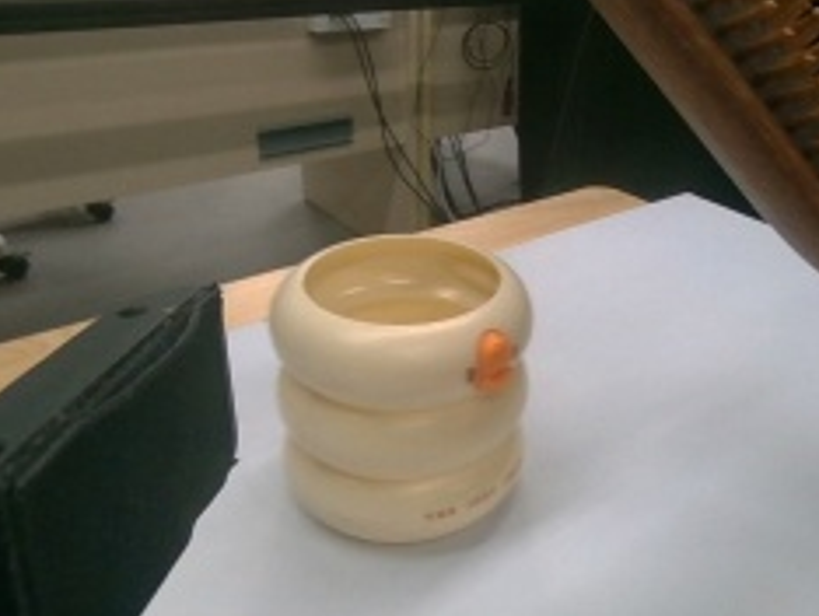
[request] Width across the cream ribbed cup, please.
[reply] 9.3 centimetres
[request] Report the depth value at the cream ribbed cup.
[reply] 26.6 centimetres
